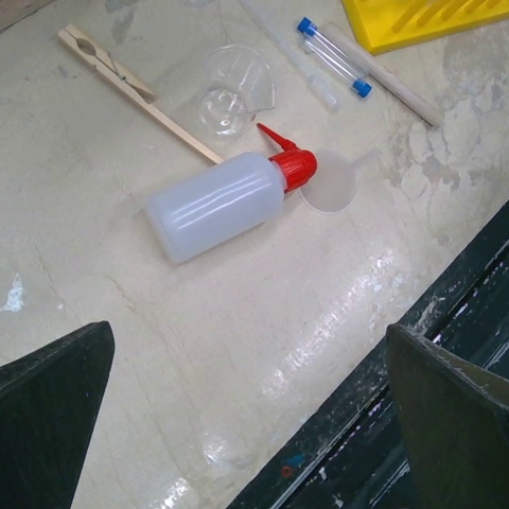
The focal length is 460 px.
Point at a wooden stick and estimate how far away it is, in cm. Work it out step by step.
Location: (340, 39)
Endpoints: (325, 26), (440, 123)
Apparent span = sqrt((440 - 325)^2 + (123 - 26)^2) = 150 px
Real span ≈ 15.3 cm
Depth = focal length * real span / apparent span = 460 * 15.3 / 150 = 46.9 cm
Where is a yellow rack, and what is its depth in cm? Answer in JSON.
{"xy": [393, 23], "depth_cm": 45.7}
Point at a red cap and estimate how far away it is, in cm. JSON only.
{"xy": [296, 161], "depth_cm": 39.0}
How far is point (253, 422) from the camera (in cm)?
40.4
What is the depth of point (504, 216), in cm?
49.7
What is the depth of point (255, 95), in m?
0.428
